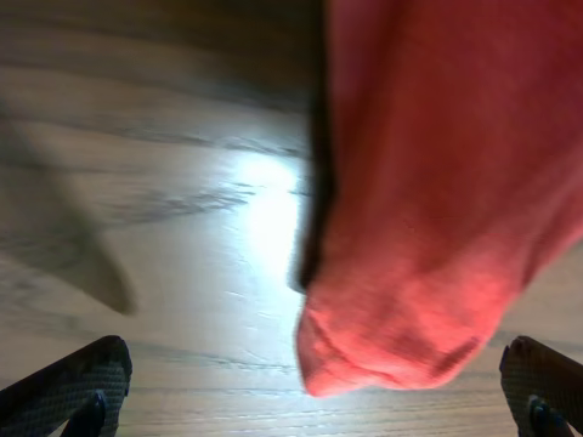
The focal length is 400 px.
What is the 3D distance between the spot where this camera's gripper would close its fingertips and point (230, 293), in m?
0.027

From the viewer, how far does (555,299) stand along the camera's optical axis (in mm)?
116

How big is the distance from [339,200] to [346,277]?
0.66 inches

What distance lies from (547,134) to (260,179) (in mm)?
56

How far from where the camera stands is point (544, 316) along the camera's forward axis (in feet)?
0.395

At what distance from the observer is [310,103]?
0.246 ft

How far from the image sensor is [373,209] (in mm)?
78

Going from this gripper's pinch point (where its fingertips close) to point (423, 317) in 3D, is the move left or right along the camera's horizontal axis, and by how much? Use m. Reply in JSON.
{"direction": "right", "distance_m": 0.024}

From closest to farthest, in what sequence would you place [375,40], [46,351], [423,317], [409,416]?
[375,40] → [423,317] → [46,351] → [409,416]

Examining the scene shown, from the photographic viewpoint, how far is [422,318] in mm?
86

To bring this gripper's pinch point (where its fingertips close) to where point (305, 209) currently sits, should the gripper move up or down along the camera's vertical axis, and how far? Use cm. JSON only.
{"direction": "up", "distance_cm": 3.6}

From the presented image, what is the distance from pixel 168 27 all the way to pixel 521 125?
63 mm

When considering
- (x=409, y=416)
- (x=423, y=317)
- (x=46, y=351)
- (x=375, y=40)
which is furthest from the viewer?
(x=409, y=416)

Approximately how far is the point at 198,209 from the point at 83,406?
0.045m

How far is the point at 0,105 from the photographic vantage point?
0.236ft

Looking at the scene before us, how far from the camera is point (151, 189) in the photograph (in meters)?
0.084

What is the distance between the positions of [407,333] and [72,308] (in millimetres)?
83

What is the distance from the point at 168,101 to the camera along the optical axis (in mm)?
73

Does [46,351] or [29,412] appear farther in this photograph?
[46,351]

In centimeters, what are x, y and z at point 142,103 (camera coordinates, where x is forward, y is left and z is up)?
(7.3, 2.7, 2.1)

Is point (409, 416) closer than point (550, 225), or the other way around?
point (550, 225)

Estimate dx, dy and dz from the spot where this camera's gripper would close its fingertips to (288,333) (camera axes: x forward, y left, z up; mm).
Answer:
(21, 6, 0)

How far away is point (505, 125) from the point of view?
68 mm

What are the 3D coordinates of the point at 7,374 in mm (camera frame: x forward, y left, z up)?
(117, 80, -44)

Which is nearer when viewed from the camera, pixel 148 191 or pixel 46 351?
pixel 148 191

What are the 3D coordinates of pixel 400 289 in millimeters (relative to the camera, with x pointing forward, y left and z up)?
(84, -24, -15)
